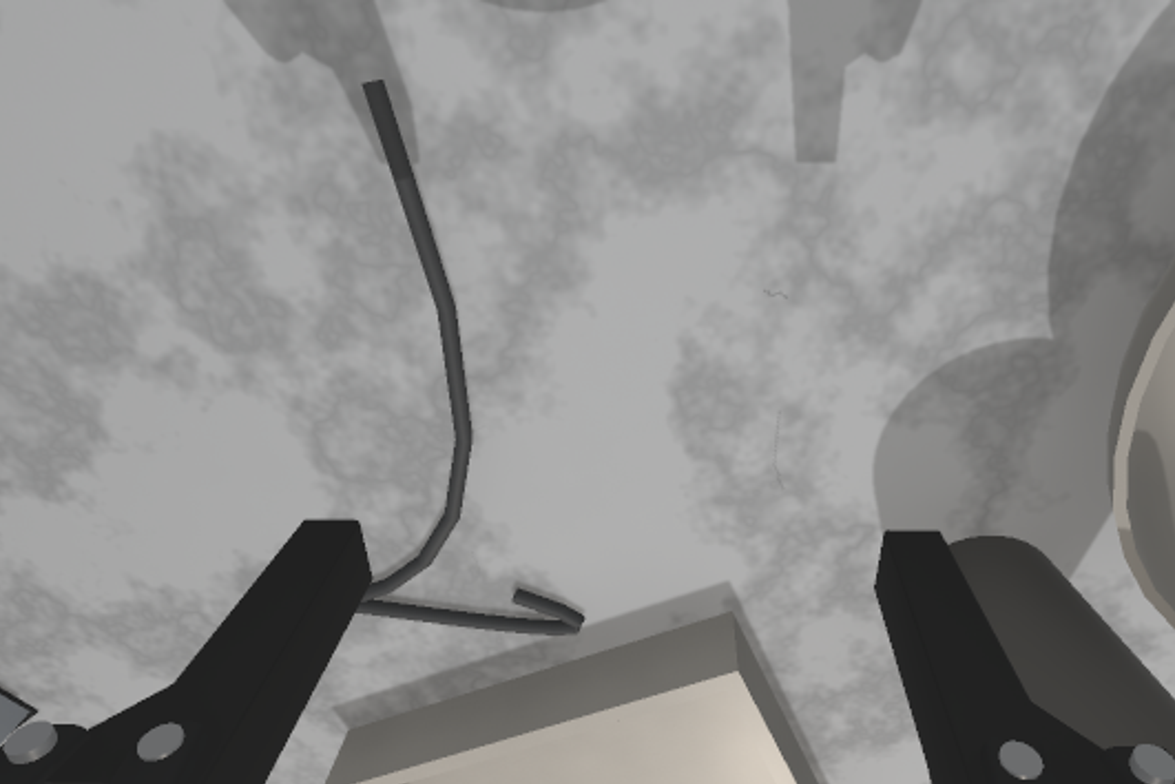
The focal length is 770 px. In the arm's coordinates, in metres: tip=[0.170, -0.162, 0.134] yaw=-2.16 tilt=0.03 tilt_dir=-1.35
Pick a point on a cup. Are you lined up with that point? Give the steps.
Cup: at (1083, 663)
Where the gripper would land: (641, 341)
Error right in the picture ≈ 0.109 m
Error up in the picture ≈ -0.058 m
Picture right, in the arm's axes = (cos(yaw), sin(yaw)) = (cos(-2.16), sin(-2.16)) = (-0.556, -0.831)
Picture up, in the arm's axes = (-sin(yaw), cos(yaw)) = (0.831, -0.556)
Move = error right × picture right + error up × picture up = 0.109 × (-0.556, -0.831) + (-0.058) × (0.831, -0.556) = (-0.109, -0.058) m
Goal = tip + move = (0.170, -0.162) + (-0.109, -0.058) = (0.061, -0.220) m
Distance to move = √((-0.109)² + (-0.058)²) = 0.123 m
Lined up (within 0.02 m)? 0.123 ≥ 0.02, so no
